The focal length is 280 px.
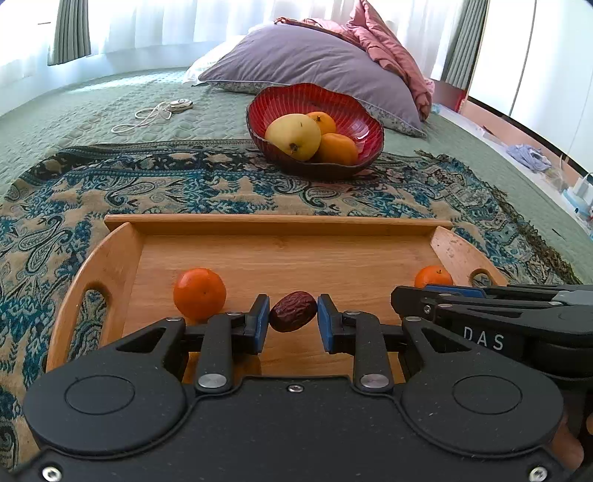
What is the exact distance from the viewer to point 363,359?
0.070m

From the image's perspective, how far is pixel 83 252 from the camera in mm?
201

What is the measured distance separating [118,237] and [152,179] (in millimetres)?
137

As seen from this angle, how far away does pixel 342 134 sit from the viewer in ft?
1.429

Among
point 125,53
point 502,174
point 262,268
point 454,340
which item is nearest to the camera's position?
point 454,340

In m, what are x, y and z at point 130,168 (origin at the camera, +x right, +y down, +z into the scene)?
(-0.217, -0.086, 0.313)

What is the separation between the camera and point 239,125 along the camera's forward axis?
509 mm

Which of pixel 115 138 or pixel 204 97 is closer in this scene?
pixel 115 138

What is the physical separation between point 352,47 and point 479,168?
1.779 ft

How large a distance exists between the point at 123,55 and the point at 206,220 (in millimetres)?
1492

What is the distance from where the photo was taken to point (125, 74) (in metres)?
1.063

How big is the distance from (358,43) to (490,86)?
2.949 feet

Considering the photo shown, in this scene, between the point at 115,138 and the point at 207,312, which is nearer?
the point at 207,312

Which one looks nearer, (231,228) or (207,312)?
(207,312)

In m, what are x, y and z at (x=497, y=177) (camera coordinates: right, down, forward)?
(0.544, -0.151, 0.584)

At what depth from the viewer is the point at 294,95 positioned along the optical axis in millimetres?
437

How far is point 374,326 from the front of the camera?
3.55 inches

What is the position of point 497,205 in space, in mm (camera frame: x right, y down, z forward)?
(365, -51, 399)

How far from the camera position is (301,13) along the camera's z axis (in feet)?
3.483

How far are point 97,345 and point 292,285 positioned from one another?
0.159m

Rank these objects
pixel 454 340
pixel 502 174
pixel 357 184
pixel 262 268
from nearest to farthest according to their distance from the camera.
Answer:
pixel 454 340 → pixel 262 268 → pixel 357 184 → pixel 502 174

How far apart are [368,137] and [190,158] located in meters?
0.274

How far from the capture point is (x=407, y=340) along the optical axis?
0.283 ft
